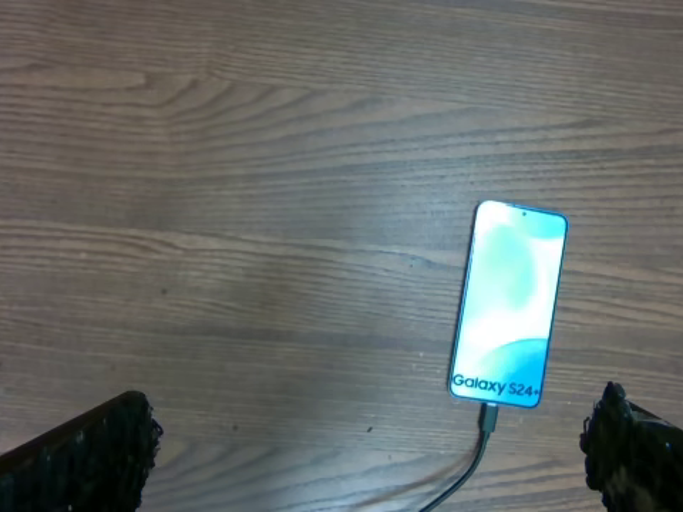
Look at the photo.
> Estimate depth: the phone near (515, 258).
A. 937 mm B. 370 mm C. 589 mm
B
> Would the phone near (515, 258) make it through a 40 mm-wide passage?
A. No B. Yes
A
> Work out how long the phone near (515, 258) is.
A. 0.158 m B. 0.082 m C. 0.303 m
A
